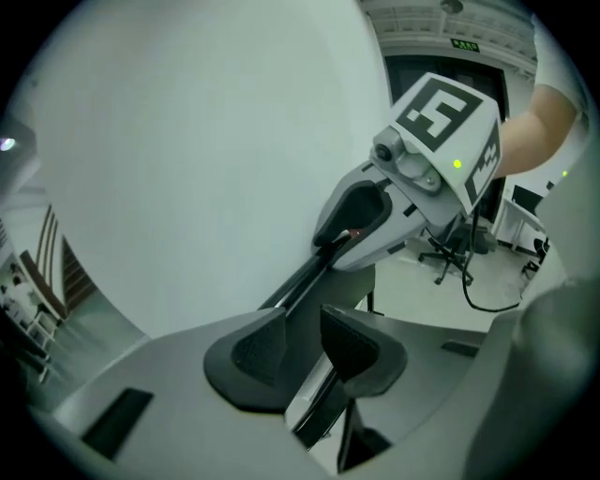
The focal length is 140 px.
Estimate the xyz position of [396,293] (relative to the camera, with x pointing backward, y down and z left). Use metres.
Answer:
(-1.065, 0.491, -0.819)

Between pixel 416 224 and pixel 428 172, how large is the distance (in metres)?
0.044

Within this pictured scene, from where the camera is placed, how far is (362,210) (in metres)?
0.162

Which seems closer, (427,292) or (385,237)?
(385,237)

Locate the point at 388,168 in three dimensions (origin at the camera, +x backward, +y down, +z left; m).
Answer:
(-0.114, -0.067, -0.081)

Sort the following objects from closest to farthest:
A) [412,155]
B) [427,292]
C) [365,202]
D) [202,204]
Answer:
[202,204], [412,155], [365,202], [427,292]

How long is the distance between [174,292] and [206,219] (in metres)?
0.047

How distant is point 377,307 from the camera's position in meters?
1.008

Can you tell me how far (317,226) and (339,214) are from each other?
29mm

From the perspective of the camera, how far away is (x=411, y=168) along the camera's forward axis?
0.092 metres

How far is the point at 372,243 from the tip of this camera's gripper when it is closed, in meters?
0.073

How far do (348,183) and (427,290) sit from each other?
1470 mm

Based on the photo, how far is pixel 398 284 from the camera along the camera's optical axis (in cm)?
113.5

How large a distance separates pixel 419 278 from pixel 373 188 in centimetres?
151.1

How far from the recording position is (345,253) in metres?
0.131

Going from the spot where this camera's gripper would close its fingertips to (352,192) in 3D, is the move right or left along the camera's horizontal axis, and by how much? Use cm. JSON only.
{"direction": "right", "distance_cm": 4.7}

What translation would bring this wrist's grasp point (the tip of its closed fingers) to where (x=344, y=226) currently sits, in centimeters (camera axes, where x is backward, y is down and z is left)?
(-5.8, -6.8, -4.3)

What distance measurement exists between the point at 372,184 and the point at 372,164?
26 millimetres

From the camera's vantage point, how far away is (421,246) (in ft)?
4.828

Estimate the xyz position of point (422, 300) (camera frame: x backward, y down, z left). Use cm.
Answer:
(-93.6, 53.4, -102.1)

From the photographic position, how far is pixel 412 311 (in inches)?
34.94

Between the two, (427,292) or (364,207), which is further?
(427,292)

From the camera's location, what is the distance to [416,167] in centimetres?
8.9

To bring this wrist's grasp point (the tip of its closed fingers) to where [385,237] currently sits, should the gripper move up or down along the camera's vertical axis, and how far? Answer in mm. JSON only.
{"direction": "up", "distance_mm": 54}

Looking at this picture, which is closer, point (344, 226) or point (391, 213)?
point (391, 213)

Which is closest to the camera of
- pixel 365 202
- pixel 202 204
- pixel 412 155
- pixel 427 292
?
pixel 202 204

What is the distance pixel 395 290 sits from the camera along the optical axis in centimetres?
109.7
